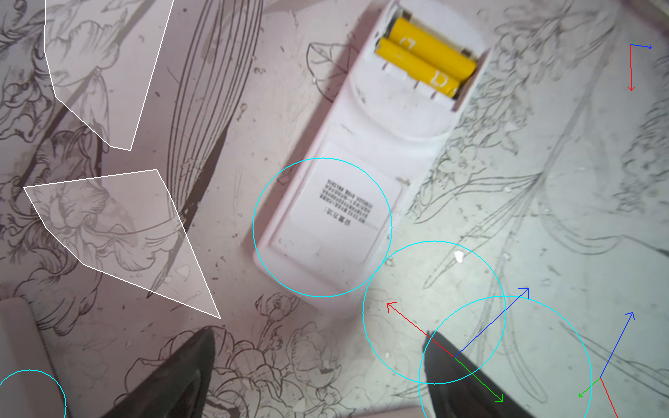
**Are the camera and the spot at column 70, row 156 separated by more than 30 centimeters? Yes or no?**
no

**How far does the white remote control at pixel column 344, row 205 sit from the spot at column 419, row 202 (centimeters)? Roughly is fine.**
5 centimeters

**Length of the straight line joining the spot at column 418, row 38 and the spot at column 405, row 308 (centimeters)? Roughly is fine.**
13 centimeters

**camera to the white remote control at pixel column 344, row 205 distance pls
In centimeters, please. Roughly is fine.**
12 centimeters

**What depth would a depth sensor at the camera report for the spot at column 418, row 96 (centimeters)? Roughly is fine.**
11 centimeters

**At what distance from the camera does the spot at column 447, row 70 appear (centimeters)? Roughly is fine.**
12 centimeters

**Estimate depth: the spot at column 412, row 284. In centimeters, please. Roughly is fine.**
13 centimeters

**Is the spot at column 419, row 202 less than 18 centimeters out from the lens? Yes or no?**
yes

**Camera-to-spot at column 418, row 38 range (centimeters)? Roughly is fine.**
12 centimeters

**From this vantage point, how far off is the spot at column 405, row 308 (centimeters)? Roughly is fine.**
13 centimeters

